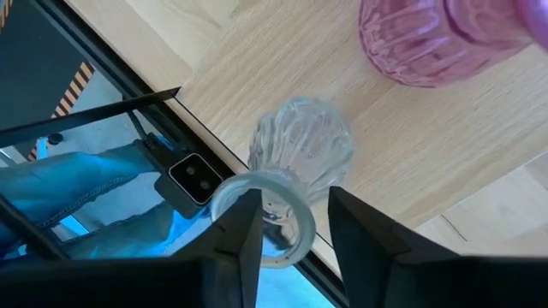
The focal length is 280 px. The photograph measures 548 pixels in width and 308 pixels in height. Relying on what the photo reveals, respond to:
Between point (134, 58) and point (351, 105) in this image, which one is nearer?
point (351, 105)

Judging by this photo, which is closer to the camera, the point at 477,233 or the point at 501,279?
the point at 501,279

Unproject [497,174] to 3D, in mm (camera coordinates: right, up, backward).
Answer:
(138, -13, -171)

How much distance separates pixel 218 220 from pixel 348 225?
1.58 inches

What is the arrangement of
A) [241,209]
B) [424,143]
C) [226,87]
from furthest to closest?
[226,87] → [424,143] → [241,209]

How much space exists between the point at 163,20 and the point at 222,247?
0.805 ft

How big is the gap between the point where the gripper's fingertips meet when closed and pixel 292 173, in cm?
1.5

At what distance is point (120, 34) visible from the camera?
10.37 inches

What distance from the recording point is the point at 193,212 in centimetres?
24.2

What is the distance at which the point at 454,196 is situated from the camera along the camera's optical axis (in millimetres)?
183

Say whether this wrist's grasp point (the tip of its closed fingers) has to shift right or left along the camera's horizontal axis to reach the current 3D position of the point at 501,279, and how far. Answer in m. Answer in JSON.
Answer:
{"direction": "right", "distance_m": 0.020}

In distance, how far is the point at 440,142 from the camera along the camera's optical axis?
0.173 meters

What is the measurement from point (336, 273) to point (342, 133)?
21.2cm

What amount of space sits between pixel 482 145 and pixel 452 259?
0.517 feet

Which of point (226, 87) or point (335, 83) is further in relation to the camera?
point (226, 87)

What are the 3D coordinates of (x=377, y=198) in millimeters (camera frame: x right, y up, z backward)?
(74, -32, -199)

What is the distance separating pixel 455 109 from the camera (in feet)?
0.539

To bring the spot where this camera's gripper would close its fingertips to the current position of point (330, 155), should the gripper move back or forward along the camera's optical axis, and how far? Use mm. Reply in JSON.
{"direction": "forward", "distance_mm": 24}

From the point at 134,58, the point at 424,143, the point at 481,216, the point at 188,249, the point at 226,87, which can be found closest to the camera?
the point at 188,249

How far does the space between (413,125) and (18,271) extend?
18.7 centimetres

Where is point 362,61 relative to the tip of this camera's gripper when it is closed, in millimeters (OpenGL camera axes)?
(44, 75, -61)

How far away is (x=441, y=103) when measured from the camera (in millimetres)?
165

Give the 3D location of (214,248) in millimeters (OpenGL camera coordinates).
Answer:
(-13, -21, -61)

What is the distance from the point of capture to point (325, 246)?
287 millimetres

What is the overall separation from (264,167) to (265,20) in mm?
105

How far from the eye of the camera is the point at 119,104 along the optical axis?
0.168 m

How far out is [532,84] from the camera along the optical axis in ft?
0.491
